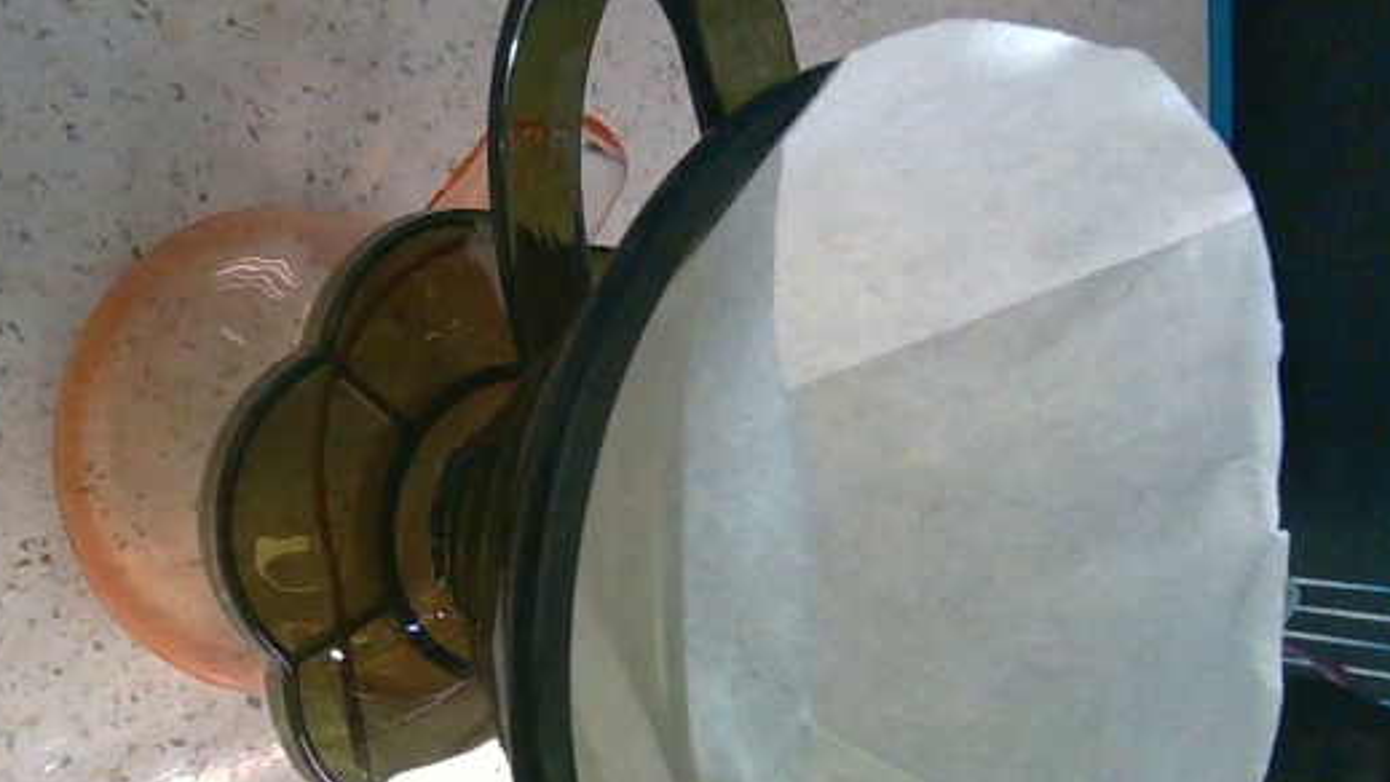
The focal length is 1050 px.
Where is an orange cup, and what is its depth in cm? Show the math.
Position in the image: (132, 491)
Endpoints: (135, 636), (244, 211)
Size in pixels = √((244 - 135)² + (636 - 211)²) = 439 px
Real size ≈ 9.3 cm
Depth = focal length × real size / size in pixels = 1050 × 9.3 / 439 = 22.2 cm
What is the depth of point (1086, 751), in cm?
11.3
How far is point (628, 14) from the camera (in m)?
0.29
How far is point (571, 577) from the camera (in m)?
0.08
